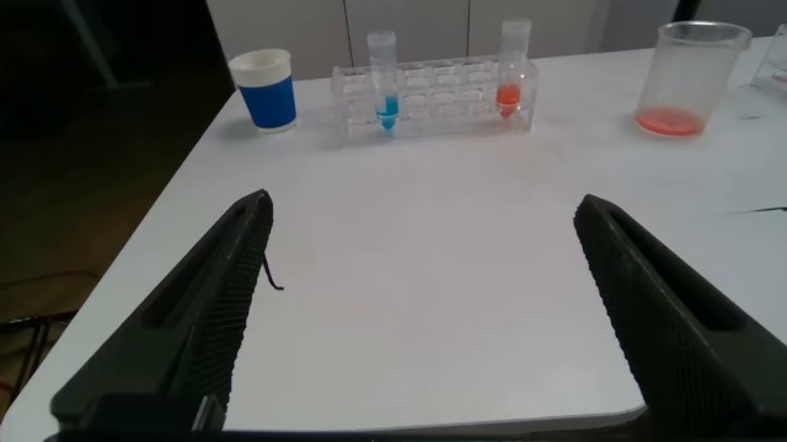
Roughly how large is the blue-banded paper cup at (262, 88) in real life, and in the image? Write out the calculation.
True span ~ 10.7 cm
Endpoints: (258, 51), (267, 131)
Span in the image = sqrt((267 - 258)**2 + (131 - 51)**2) = 81 px
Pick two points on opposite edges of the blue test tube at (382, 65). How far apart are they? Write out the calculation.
True span ~ 10.8 cm
Endpoints: (381, 31), (385, 128)
Span in the image = sqrt((385 - 381)**2 + (128 - 31)**2) = 97 px
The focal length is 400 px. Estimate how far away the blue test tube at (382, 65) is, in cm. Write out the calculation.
Depth = focal length * true span / span in the image = 400 * 10.8 / 97 = 44.5 cm
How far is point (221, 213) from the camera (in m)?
0.414
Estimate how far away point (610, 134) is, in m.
0.466
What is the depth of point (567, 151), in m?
0.446
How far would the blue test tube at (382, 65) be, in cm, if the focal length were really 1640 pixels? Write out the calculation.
Depth = focal length * true span / span in the image = 1640 * 10.8 / 97 = 182.6 cm
